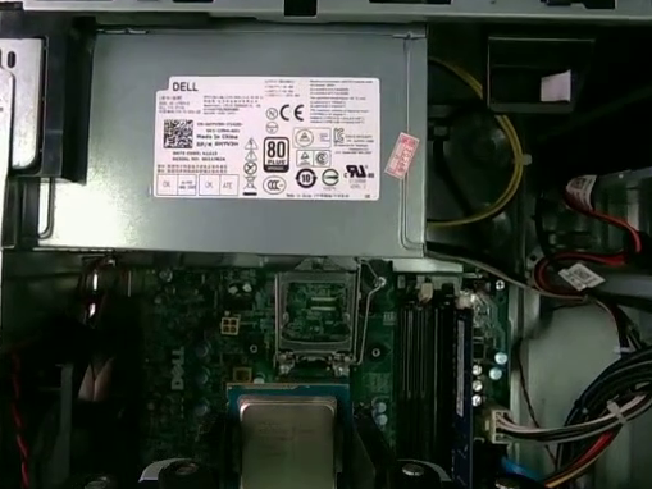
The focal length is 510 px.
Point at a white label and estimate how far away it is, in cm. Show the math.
Pixel: (236, 137)
Edges: (154, 136), (380, 140)
Span in the image = √((380 − 154)² + (140 − 136)²) = 226 px
True span ≈ 7.8 cm
Depth = focal length × true span ÷ span in the image = 510 × 7.8 ÷ 226 = 17.6 cm
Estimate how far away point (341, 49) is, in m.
0.175
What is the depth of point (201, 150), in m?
0.176
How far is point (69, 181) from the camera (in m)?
0.174
